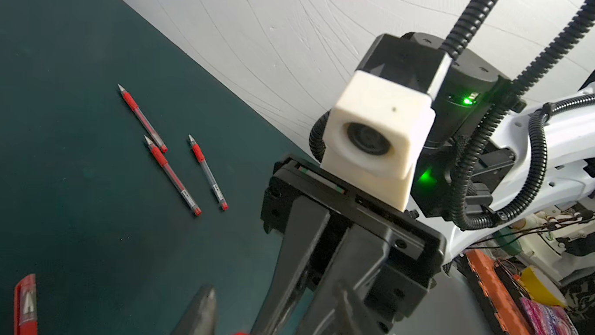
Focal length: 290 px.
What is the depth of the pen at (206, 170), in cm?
46.1
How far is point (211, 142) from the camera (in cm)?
50.3
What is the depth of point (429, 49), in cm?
12.7
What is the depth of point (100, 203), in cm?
32.3
